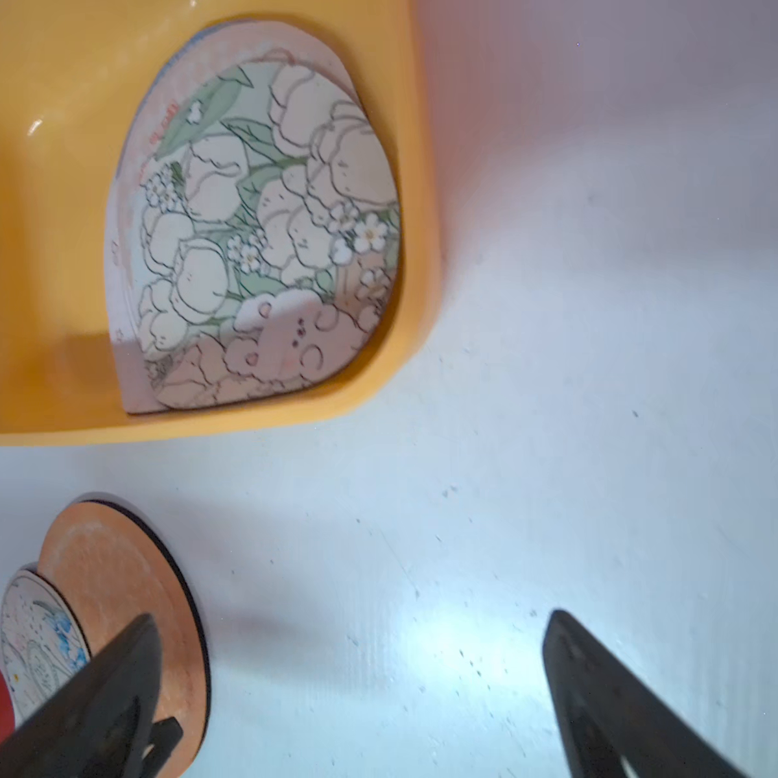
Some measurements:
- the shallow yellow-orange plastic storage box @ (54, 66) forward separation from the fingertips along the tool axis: 29.8 centimeters
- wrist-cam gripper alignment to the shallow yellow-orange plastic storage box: left: 21.5 centimeters, up: 14.0 centimeters
